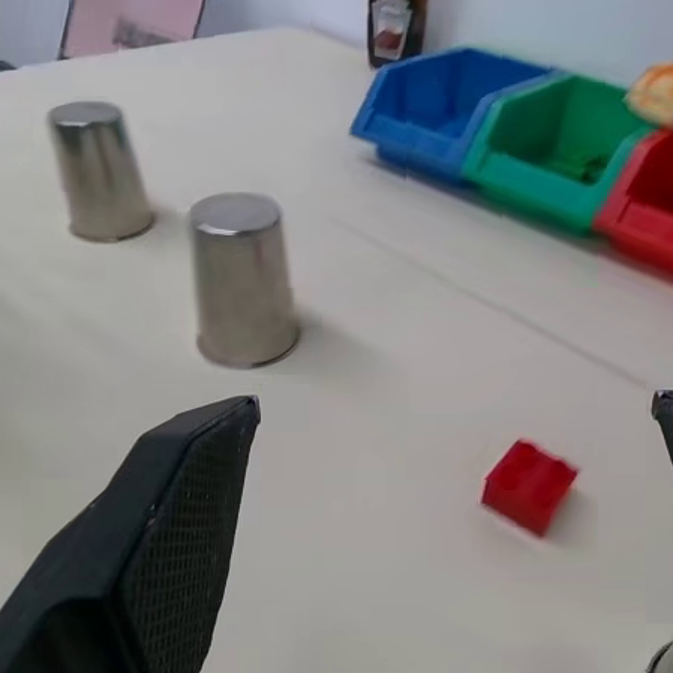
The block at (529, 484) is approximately 31 mm in width.
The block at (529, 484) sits 252 mm from the camera.
